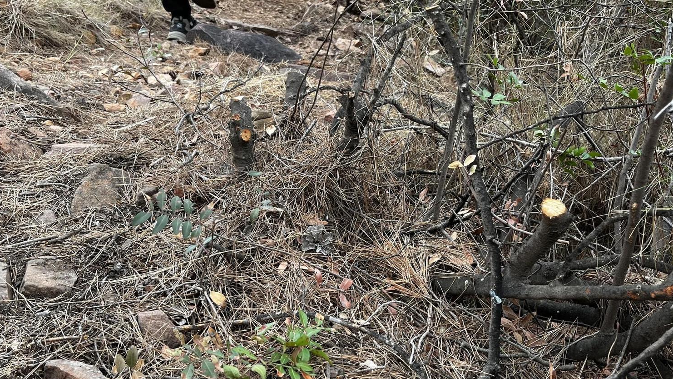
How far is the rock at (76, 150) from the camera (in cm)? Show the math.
Edge pixels: (46, 152), (99, 148)
True size ≈ 23.8 cm
Apparent size = √((99 - 46)² + (152 - 148)²) = 53 px
Focal length ≈ 580 px
Distance from the camera = focal length · true size / apparent size = 580 · 23.8 / 53 = 260.5 cm
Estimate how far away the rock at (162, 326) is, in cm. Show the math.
Edge pixels: (137, 314), (183, 338)
True size ≈ 15.9 cm
Apparent size = √((183 - 137)² + (338 - 314)²) = 52 px
Distance from the camera = focal length · true size / apparent size = 580 · 15.9 / 52 = 177.3 cm
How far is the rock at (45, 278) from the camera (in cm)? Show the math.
Edge pixels: (23, 278), (77, 278)
True size ≈ 17.8 cm
Apparent size = 77 - 23 = 54 px
Distance from the camera = focal length · true size / apparent size = 580 · 17.8 / 54 = 191.2 cm
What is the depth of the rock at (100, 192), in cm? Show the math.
Edge pixels: (103, 164), (75, 215)
True size ≈ 23.5 cm
Apparent size = √((103 - 75)² + (215 - 164)²) = 58 px
Distance from the camera = focal length · true size / apparent size = 580 · 23.5 / 58 = 235.0 cm
